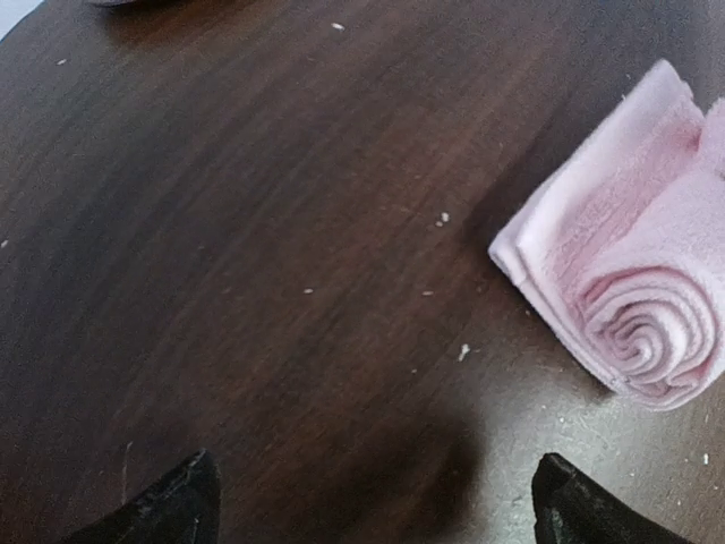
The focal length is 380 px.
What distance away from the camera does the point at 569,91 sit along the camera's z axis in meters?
0.15

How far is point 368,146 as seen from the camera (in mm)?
142

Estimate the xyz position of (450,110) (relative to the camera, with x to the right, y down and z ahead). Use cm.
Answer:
(3.3, -7.3, 14.8)

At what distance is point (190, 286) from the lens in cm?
12.8

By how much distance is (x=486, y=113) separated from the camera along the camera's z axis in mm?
148

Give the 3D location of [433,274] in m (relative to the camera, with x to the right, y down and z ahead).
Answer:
(0.021, -0.003, 0.131)

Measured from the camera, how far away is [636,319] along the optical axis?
0.09 m

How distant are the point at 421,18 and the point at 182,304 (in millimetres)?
175

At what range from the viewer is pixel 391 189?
138 mm

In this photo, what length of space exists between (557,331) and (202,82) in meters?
0.18

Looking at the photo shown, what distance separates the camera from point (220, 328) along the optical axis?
125 millimetres

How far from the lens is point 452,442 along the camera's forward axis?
0.386 ft

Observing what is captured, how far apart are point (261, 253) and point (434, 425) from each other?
84 mm

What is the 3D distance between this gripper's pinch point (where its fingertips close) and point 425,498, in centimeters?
3.2

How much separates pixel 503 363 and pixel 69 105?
247 millimetres

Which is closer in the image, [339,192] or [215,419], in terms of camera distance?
[215,419]

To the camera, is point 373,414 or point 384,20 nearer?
point 373,414

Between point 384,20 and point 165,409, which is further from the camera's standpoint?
point 384,20

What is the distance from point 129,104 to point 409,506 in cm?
21.1

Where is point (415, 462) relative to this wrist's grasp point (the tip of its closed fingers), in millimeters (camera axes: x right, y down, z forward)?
(13, 6, 23)

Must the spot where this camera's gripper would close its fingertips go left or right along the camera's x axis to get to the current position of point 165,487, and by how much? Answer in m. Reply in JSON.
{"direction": "left", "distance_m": 0.048}

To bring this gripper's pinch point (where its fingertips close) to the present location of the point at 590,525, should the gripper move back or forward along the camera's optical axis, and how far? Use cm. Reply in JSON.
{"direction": "back", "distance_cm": 3.2}

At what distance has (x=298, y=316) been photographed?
126 millimetres

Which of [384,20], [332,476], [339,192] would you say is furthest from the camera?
[384,20]

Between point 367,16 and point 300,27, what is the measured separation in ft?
0.11

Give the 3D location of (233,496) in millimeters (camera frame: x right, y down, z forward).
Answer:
(-47, 73, 111)

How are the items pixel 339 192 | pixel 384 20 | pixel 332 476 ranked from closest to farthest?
1. pixel 332 476
2. pixel 339 192
3. pixel 384 20
